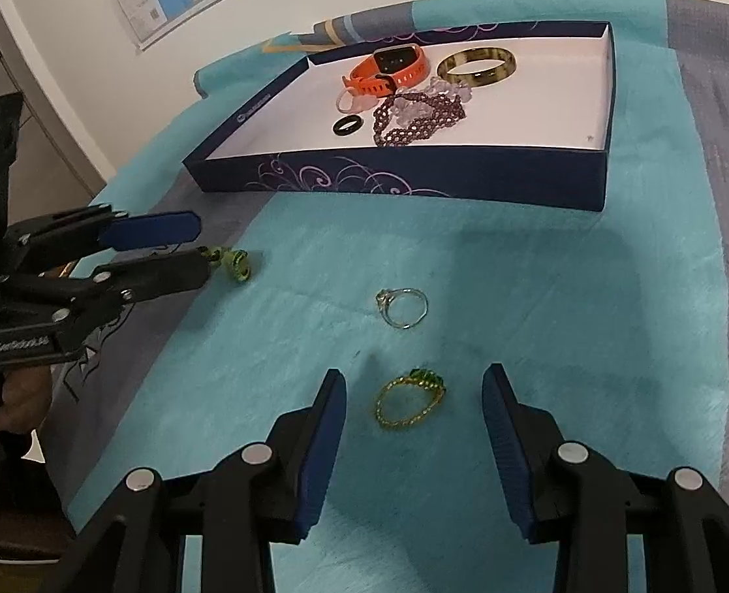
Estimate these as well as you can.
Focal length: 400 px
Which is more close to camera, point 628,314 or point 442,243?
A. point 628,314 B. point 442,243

A

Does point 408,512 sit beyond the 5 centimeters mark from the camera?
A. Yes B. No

A

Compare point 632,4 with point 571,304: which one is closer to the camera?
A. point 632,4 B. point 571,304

B

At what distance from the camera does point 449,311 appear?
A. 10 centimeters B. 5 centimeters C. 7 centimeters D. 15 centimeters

D

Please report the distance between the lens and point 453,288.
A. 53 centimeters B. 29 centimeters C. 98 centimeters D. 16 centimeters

D

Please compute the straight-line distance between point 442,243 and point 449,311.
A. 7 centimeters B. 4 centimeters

B

